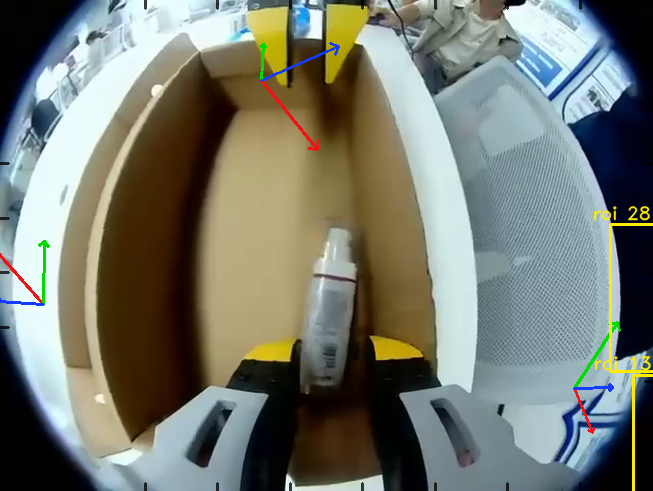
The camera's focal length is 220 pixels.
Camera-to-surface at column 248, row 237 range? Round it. approx. 15cm
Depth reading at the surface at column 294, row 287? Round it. approx. 15cm
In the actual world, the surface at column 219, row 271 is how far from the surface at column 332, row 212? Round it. approx. 10cm
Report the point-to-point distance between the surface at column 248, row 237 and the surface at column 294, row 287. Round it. approx. 5cm
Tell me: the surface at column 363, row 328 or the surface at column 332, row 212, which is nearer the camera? the surface at column 363, row 328
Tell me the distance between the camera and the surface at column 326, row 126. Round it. approx. 20cm
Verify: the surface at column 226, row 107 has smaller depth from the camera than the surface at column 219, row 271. no
